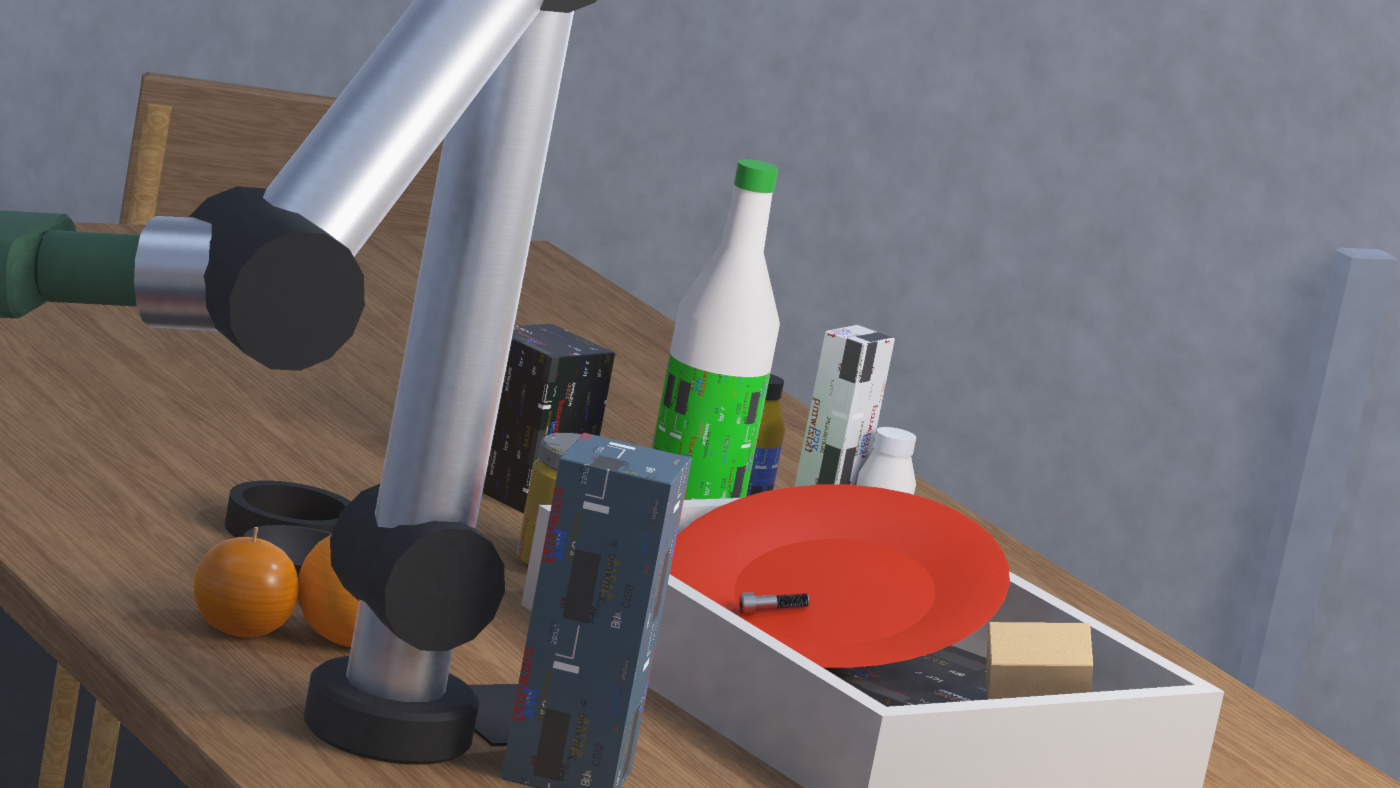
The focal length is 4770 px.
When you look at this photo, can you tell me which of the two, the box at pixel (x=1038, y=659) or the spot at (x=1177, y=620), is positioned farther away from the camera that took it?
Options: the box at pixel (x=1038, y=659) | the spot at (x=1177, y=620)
the spot at (x=1177, y=620)
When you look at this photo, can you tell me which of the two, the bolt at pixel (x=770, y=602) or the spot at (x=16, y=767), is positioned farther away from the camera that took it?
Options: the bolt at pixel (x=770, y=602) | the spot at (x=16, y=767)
the spot at (x=16, y=767)
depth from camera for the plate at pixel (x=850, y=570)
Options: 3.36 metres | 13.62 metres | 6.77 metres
3.36 metres
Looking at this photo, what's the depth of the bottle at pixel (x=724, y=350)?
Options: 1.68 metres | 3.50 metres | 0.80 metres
3.50 metres
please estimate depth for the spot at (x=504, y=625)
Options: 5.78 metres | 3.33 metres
3.33 metres
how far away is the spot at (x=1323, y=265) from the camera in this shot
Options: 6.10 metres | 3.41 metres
6.10 metres
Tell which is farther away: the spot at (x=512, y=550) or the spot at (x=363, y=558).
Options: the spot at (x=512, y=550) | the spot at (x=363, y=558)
the spot at (x=512, y=550)
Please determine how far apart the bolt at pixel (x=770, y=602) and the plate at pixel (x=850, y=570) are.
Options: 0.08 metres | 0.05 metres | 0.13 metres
0.08 metres
